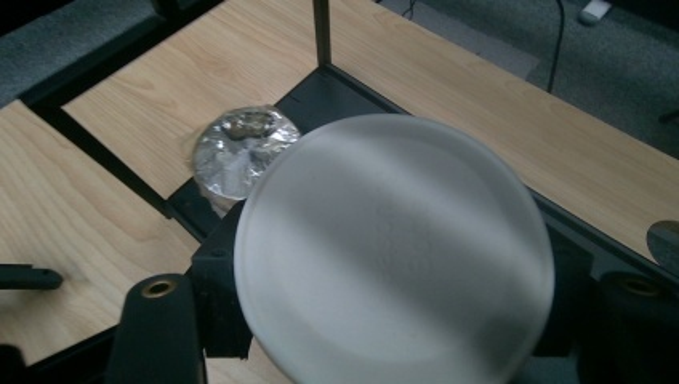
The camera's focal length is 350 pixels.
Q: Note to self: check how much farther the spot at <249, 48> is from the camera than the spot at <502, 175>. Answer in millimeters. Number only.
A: 323
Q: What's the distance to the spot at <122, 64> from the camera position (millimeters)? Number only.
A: 197
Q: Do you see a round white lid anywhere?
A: Yes.
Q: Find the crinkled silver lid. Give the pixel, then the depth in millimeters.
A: <241, 149>, 179 mm
